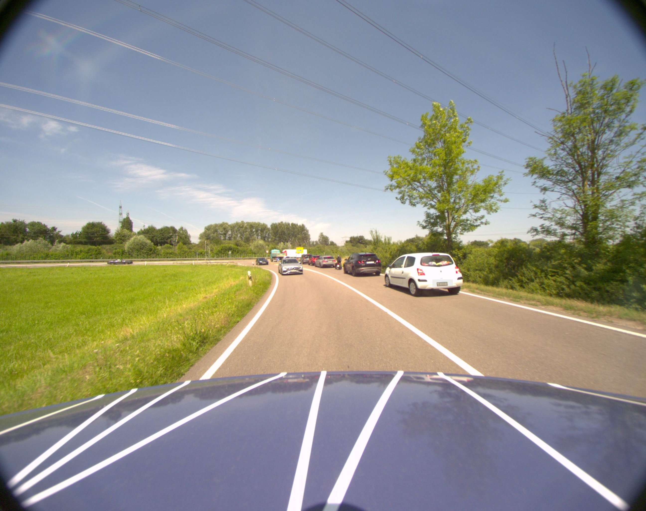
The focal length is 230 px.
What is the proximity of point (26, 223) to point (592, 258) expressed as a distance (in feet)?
410

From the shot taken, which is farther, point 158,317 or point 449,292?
point 158,317

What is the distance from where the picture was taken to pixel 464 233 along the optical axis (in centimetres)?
1212

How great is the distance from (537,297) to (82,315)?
1812 cm

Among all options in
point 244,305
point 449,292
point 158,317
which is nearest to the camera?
point 244,305

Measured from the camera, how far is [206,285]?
60.3 feet

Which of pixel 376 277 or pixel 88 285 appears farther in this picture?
pixel 88 285

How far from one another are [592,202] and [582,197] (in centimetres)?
40

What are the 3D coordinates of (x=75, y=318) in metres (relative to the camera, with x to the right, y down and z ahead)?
(-10.48, 2.53, 9.57)

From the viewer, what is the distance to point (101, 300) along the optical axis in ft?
41.0

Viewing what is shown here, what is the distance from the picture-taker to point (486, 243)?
1154 cm

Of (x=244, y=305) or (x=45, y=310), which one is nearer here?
(x=244, y=305)

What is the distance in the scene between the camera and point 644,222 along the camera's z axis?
6.13 meters

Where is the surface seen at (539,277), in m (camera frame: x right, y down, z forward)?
(7.78, 0.69, 8.19)

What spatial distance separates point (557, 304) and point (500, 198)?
9051mm

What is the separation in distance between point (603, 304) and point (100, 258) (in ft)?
285

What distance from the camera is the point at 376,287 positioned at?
1119 cm

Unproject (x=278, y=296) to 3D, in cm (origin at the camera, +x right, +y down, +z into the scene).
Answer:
(-199, 165, 976)

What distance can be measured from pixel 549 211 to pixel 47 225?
121m

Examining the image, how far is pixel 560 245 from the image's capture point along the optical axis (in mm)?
9134

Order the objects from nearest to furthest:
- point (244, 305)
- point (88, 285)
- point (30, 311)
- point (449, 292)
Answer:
1. point (244, 305)
2. point (449, 292)
3. point (30, 311)
4. point (88, 285)

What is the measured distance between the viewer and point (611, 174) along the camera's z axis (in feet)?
25.5

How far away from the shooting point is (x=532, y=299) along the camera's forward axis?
7.76 metres
